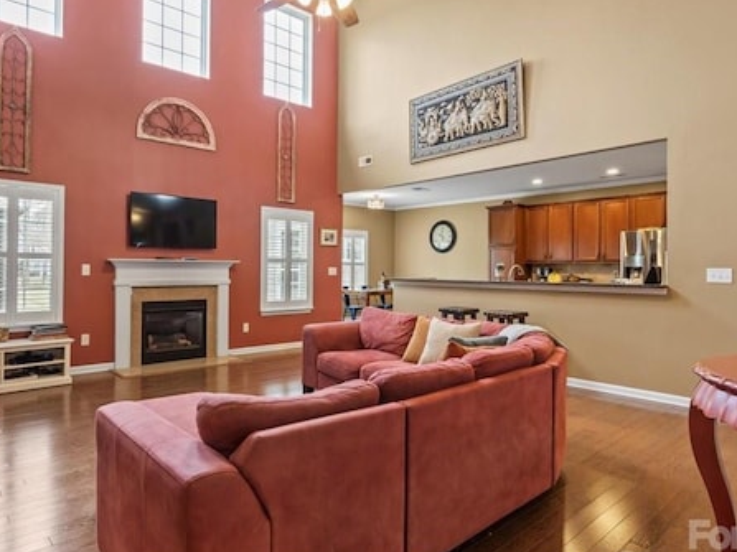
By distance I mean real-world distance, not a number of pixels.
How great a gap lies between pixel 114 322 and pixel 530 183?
620 centimetres

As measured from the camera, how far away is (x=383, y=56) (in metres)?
7.16

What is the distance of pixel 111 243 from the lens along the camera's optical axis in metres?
5.41

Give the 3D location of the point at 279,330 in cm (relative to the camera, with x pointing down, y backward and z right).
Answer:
(82, -710, -137)

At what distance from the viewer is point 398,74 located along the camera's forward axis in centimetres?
695

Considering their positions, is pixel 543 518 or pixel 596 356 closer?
pixel 543 518

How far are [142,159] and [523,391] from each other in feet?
17.1

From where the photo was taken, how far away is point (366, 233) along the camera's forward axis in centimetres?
1053

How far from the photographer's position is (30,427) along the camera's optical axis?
11.4 feet

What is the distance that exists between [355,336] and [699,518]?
282cm

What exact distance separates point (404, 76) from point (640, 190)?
12.8 feet

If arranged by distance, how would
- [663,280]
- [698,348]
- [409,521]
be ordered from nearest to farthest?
[409,521] < [698,348] < [663,280]

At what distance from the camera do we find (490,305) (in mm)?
5963

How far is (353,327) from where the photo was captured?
4.66 meters

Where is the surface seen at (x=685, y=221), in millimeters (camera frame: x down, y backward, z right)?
(-500, -4520, 2855)

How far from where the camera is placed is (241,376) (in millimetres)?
5293

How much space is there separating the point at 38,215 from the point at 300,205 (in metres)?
3.55

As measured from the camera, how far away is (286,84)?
286 inches

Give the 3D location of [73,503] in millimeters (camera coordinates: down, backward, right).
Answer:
(1204, -2410, -1566)

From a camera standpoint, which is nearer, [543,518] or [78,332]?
[543,518]

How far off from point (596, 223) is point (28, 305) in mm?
7836

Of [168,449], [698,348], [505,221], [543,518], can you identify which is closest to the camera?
[168,449]

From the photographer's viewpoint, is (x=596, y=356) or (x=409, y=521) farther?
(x=596, y=356)
